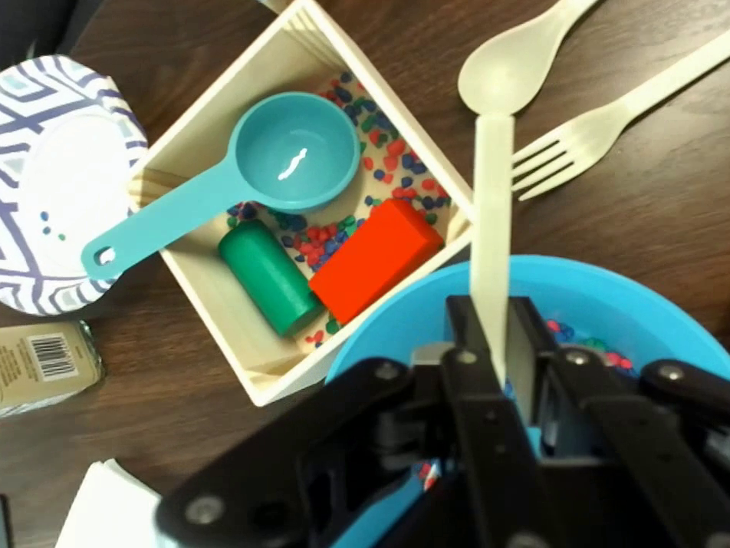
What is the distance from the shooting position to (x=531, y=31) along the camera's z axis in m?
0.264

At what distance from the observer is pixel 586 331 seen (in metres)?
0.257

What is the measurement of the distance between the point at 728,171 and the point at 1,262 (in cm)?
40.2

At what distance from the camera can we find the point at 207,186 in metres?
0.270

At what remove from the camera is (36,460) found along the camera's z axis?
383 mm

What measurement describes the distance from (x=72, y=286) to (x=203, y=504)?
28.9 centimetres

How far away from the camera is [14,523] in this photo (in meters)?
0.391

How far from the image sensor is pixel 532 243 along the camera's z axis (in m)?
0.273

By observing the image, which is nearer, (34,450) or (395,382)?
(395,382)

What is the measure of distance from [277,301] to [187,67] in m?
0.159

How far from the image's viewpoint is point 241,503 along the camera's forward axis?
0.085 meters

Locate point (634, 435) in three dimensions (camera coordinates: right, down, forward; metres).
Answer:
(0.045, 0.027, 0.092)

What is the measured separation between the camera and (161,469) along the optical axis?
0.350 m

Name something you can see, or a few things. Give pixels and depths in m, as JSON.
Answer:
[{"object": "green cylinder", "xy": [268, 277], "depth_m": 0.290}, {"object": "cream spoon", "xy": [493, 203], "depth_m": 0.161}, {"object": "teal scoop", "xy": [297, 150], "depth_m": 0.284}, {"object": "red block", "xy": [378, 258], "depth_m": 0.262}, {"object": "wooden box", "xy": [393, 109], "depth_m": 0.233}]

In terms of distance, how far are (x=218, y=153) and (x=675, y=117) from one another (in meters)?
0.225

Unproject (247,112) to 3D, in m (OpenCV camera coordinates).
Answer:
(-0.057, -0.079, 0.277)

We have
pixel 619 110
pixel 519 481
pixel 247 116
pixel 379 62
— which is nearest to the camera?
pixel 519 481

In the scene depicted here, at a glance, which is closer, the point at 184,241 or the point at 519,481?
the point at 519,481
